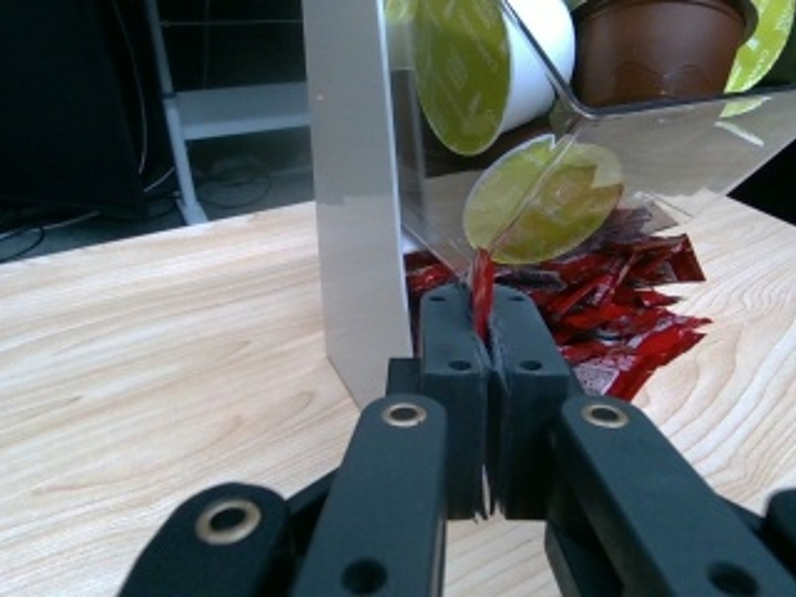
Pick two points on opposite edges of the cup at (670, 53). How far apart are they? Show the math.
Actual size ≈ 4.3 cm
Opposite edges: (578, 53), (735, 53)
Size in the image = 735 - 578 = 157 px
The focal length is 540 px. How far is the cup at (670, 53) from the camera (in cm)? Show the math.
Depth = focal length * actual size / size in the image = 540 * 4.3 / 157 = 14.8 cm
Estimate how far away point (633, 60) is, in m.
0.14
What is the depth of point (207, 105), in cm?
165.2
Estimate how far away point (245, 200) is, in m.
1.88
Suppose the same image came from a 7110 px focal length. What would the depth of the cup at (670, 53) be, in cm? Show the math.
Depth = focal length * actual size / size in the image = 7110 * 4.3 / 157 = 194.7 cm
